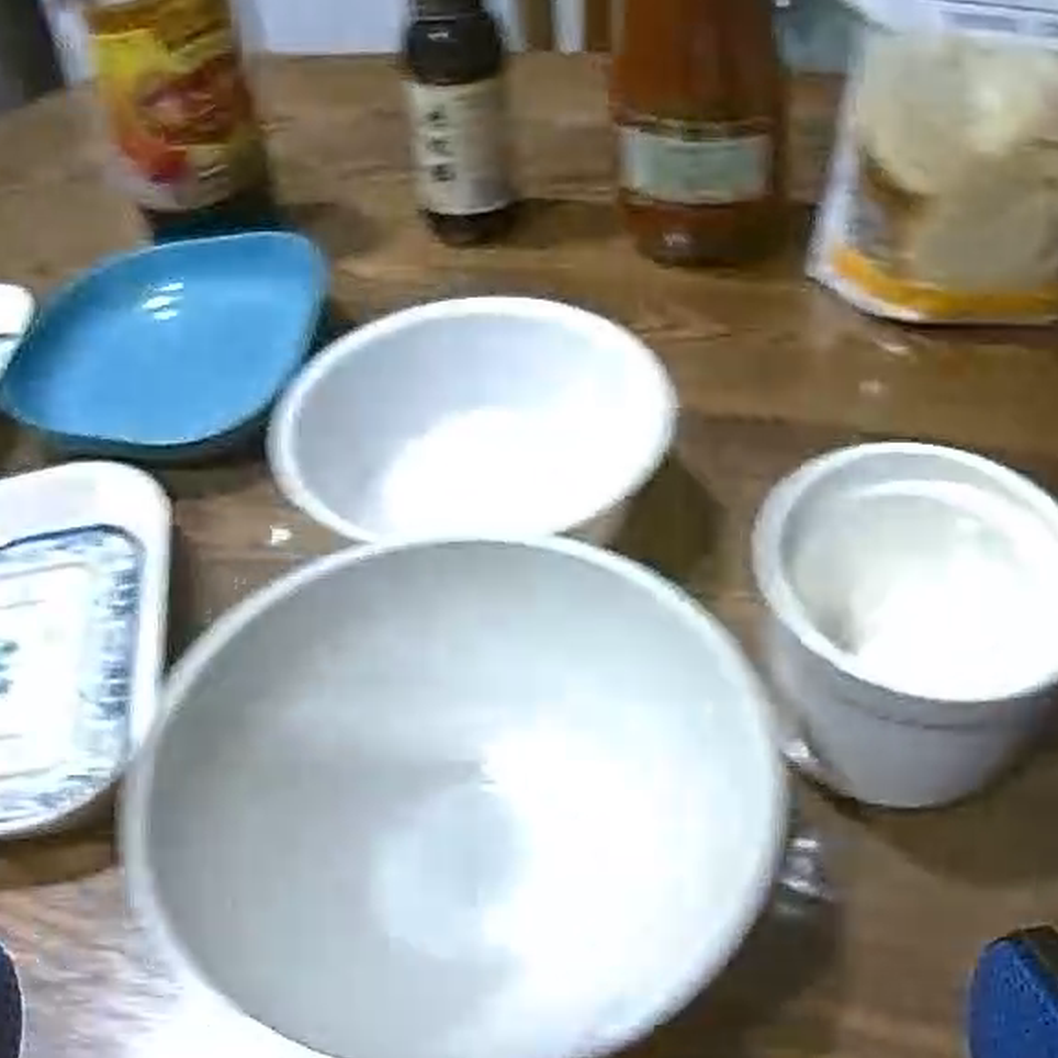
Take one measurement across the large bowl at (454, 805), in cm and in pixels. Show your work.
True span ≈ 14.4 cm
Opposite edges: (124, 858), (786, 773)
Apparent span = √((786 − 124)² + (858 − 773)²) = 667 px
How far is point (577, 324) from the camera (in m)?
0.358
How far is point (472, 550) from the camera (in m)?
0.286
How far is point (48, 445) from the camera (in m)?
0.423
